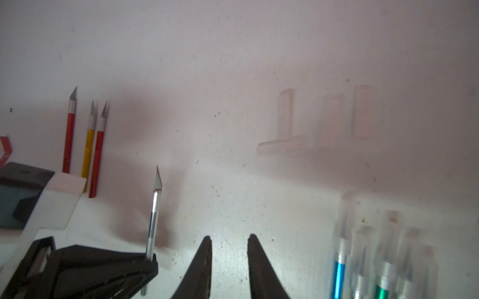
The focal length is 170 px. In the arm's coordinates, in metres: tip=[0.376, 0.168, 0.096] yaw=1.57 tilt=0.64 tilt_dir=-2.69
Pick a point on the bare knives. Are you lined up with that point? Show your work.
Bare knives: pixel (69, 134)
Where the gripper would land if it went straight down: (257, 209)
Error right in the picture ≈ -0.306 m
Error up in the picture ≈ 0.088 m
Picture right, in the arm's axes = (cos(yaw), sin(yaw)) = (cos(1.57), sin(1.57)) = (0.001, 1.000)
Picture up, in the arm's axes = (-sin(yaw), cos(yaw)) = (-1.000, 0.001)
Move = error right · picture right + error up · picture up = -0.306 · (0.001, 1.000) + 0.088 · (-1.000, 0.001) = (-0.088, -0.306) m
New position = tip + move = (0.376, 0.168) + (-0.088, -0.306) = (0.288, -0.138) m
Distance to move = √((-0.088)² + (-0.306)²) = 0.318 m
Lined up (within 0.02 m)? 0.318 ≥ 0.02, so no
